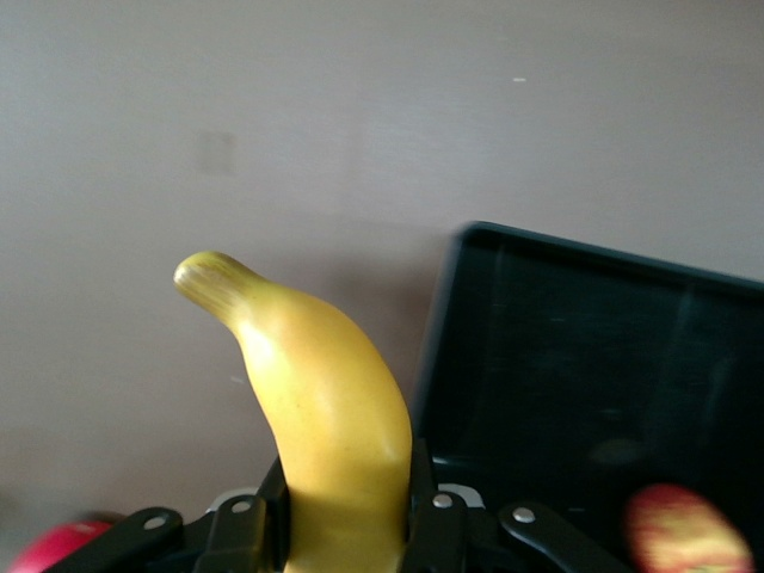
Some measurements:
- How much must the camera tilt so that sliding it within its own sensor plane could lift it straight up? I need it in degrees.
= 80
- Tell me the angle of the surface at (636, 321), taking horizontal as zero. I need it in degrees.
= 0
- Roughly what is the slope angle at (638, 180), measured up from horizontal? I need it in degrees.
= 0
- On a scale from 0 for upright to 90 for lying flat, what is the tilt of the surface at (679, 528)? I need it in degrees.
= 36
